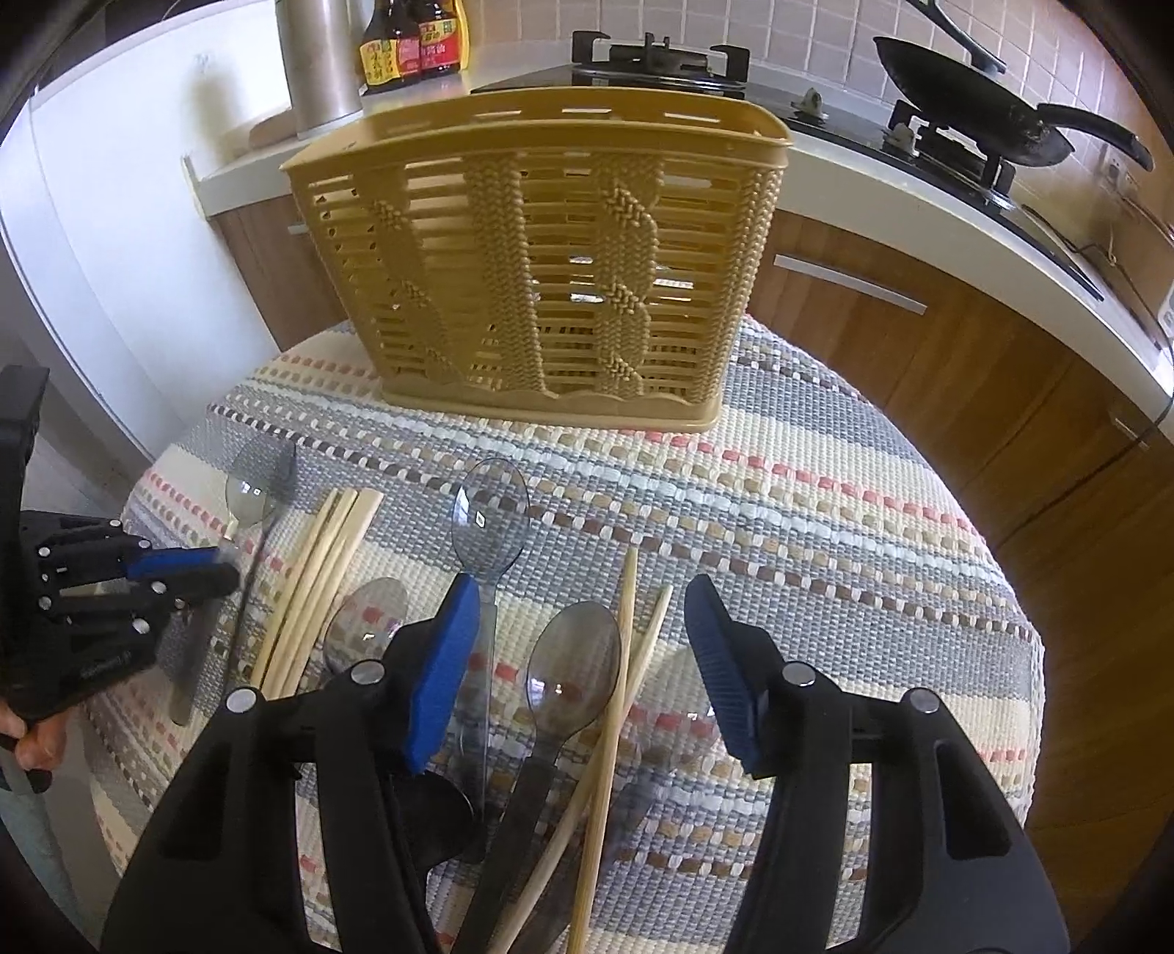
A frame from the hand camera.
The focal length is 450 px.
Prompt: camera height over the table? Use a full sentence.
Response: The lens's height over the table is 7 inches.

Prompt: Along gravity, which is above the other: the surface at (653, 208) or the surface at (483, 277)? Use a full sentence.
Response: Of the surface at (653, 208) and the surface at (483, 277), the surface at (653, 208) is higher.

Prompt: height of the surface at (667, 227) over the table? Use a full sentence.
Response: Measured up from the table, the surface at (667, 227) is at 4 inches.

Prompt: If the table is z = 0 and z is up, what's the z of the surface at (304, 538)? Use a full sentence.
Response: The surface at (304, 538) is 0 inches above the table.

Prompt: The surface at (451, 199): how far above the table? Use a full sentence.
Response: Relative to the table, the height of the surface at (451, 199) is 5 inches.

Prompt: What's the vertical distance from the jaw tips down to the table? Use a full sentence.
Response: The tool tip's height over the table is 2 inches.

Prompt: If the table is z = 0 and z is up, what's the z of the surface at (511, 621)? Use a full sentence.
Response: Measured up from the table, the surface at (511, 621) is at 0 inches.

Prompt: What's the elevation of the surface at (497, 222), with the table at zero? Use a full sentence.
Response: Relative to the table, the height of the surface at (497, 222) is 4 inches.

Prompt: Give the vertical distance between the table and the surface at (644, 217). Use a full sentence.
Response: Measured up from the table, the surface at (644, 217) is at 4 inches.

